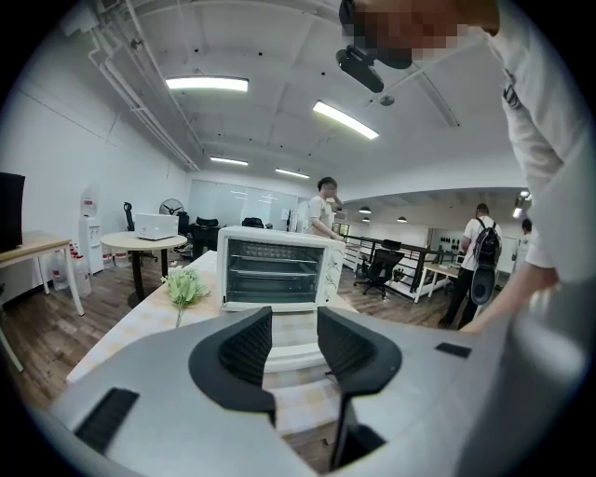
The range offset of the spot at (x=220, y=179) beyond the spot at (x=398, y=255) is 2.7 meters.
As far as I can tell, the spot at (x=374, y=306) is 2.0 meters from the camera.
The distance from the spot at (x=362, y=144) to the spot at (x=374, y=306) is 4.0 meters.
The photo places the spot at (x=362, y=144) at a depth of 3.3 meters.
